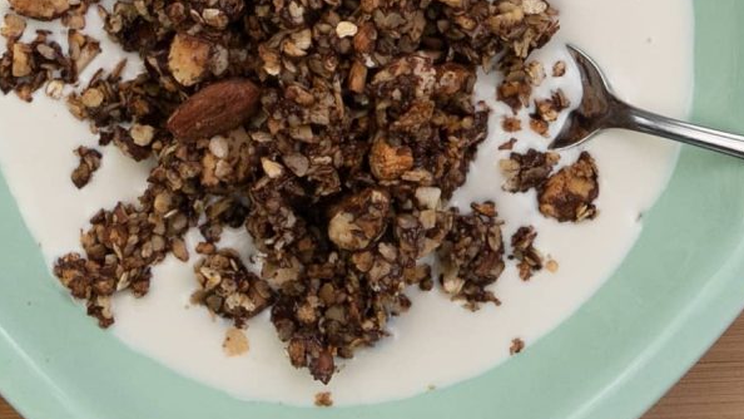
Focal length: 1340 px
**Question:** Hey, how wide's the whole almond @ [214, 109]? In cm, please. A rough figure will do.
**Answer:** 1cm

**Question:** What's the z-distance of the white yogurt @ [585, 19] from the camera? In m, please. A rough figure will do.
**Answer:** 0.31m

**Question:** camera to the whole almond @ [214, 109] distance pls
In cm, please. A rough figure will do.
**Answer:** 29cm

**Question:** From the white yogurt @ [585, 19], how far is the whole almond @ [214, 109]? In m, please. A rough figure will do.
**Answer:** 0.09m

